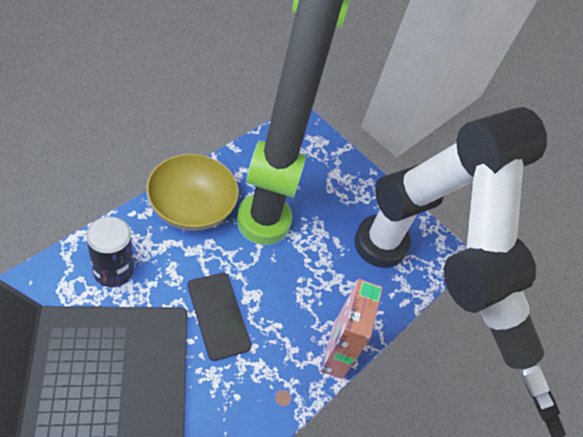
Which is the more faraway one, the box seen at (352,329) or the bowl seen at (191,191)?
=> bowl
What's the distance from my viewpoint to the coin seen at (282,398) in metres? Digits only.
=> 0.978
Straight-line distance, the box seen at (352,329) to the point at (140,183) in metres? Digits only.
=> 1.464
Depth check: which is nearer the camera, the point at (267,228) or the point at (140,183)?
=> point at (267,228)
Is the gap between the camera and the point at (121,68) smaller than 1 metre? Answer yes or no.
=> No.
